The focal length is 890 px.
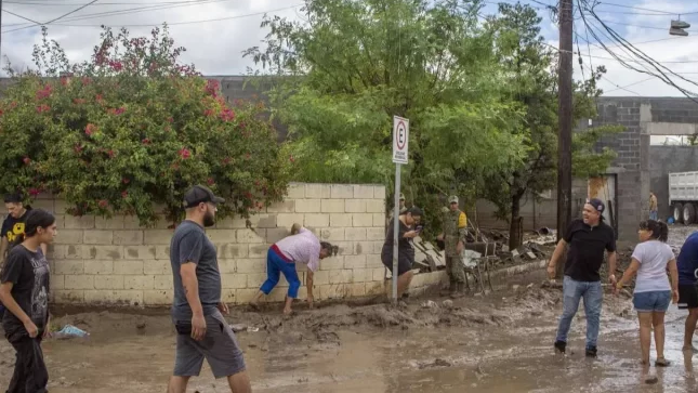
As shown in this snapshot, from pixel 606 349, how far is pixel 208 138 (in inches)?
228

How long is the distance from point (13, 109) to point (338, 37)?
18.0 ft

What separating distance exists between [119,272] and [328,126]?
13.9ft

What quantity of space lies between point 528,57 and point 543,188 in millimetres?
3143

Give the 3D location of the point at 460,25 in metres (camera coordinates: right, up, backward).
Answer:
(1.92, 2.95, -15.18)

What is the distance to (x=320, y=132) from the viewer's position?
585 inches

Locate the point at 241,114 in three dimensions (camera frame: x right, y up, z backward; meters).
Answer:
(-1.50, 1.16, -12.50)

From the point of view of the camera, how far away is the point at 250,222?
12.7m

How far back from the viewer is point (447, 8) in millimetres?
15192

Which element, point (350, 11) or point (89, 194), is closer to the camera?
point (89, 194)

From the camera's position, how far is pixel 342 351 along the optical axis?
9.86 meters

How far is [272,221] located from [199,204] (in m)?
6.70

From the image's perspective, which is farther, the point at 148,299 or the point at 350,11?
the point at 350,11

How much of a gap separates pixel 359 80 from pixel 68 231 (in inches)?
226

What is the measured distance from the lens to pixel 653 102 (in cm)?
2519

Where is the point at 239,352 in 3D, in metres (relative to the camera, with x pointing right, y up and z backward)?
(-0.76, -1.08, -6.24)

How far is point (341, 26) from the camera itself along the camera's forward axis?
15092mm

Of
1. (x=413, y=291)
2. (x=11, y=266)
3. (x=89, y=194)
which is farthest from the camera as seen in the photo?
(x=413, y=291)

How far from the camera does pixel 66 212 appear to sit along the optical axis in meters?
12.3

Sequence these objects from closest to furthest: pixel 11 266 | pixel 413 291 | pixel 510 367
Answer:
pixel 11 266 < pixel 510 367 < pixel 413 291

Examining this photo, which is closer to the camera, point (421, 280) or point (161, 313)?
point (161, 313)

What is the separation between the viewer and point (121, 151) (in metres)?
11.4

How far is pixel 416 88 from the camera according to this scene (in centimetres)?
1520
